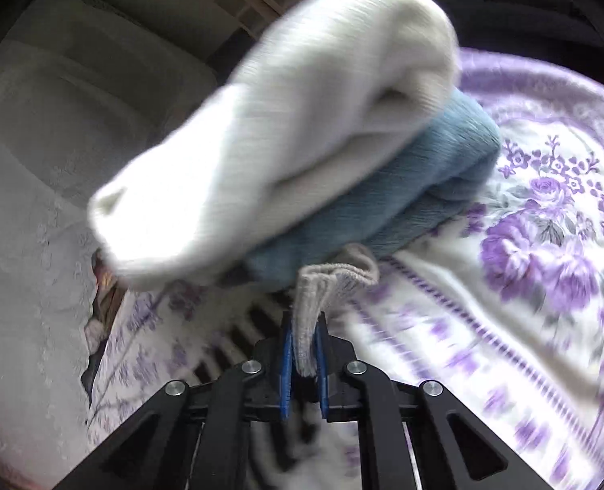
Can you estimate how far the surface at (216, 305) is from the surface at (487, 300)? Around 20.8 cm.
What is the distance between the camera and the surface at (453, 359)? Depth: 8.5 cm.
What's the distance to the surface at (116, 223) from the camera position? Its depth is about 7.4 cm.
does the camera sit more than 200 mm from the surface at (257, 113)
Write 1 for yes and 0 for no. 0
